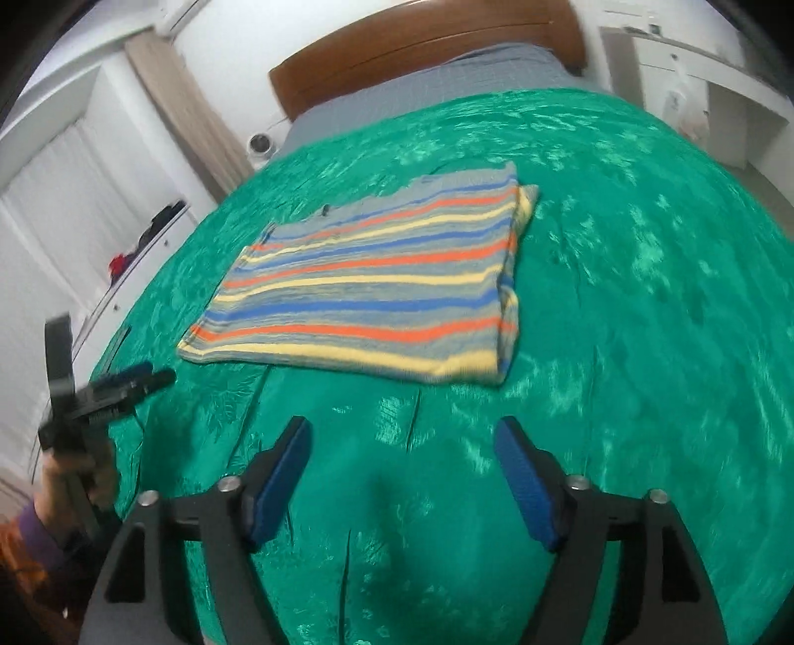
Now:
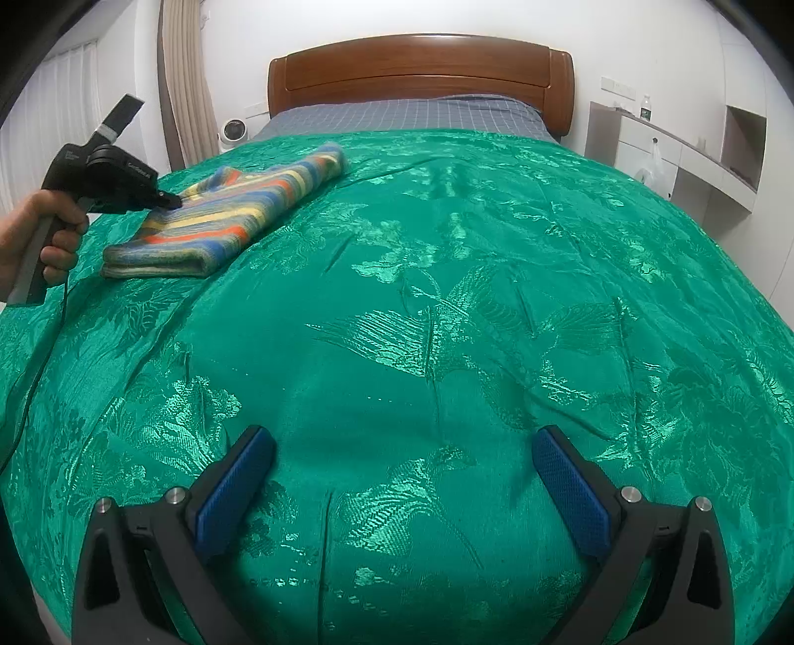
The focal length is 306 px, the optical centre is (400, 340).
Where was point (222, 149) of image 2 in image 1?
[255, 165]
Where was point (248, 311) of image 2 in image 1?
[297, 405]
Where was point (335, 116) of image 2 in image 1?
[352, 108]
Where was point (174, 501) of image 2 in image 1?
on the gripper
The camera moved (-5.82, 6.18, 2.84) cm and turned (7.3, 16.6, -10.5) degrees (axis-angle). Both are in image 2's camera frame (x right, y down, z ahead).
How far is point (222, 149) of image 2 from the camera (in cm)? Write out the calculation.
In image 1: (255, 165)
Lens distortion: too large to triangulate
Estimated depth ≈ 155.2 cm
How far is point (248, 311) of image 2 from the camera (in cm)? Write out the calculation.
In image 1: (297, 405)
Lens distortion: too large to triangulate
Estimated depth ≈ 13.1 cm
